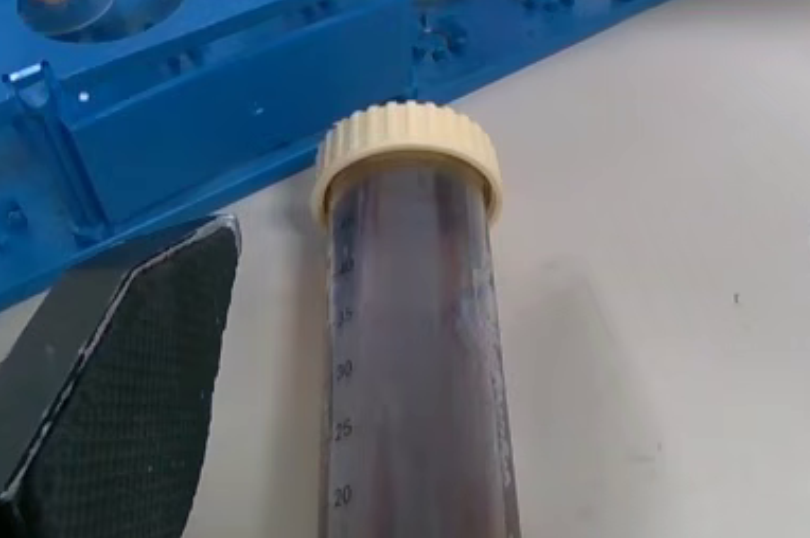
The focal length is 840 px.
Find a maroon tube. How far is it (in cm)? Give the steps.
Location: (420, 399)
Opposite edges: (328, 389), (504, 388)
Size in the image = sqrt((504 - 328)^2 + (389 - 388)^2) = 176 px
Real size ≈ 2.6 cm
Distance from the camera = focal length * real size / size in the image = 840 * 2.6 / 176 = 12.4 cm
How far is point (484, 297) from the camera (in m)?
0.134
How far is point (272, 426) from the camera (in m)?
0.140
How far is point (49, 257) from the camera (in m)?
0.159
